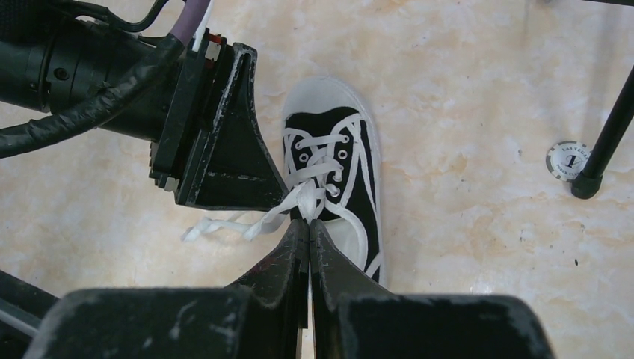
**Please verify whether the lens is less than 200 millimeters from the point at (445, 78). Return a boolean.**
False

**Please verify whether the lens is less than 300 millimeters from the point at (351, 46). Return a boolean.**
False

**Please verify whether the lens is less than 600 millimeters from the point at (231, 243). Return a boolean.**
True

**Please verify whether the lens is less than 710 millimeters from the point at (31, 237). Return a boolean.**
True

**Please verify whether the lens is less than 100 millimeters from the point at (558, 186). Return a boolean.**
False

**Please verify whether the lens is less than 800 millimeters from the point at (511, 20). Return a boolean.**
True

